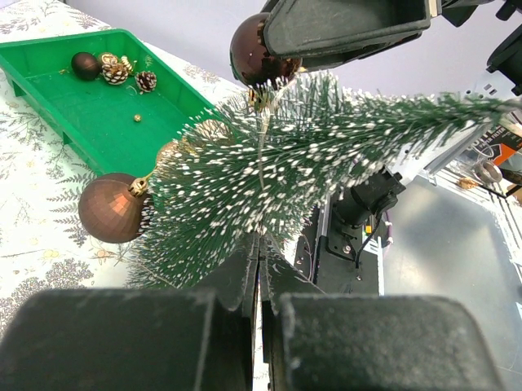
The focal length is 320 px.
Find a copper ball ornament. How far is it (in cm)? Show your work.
Pixel: (254, 67)
Edge pixels: (238, 26), (276, 79)
Apparent size = √((276 − 238)² + (79 − 26)²) = 65 px
Physical size ≈ 3.0 cm
Depth = focal length × physical size ÷ apparent size = 320 × 3.0 ÷ 65 = 14.8 cm
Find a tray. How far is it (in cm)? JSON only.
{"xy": [91, 114], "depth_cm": 55.0}
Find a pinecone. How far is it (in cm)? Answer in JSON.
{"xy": [145, 79], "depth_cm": 61.5}
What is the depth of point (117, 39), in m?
0.627
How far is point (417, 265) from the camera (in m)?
0.627
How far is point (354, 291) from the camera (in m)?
0.528
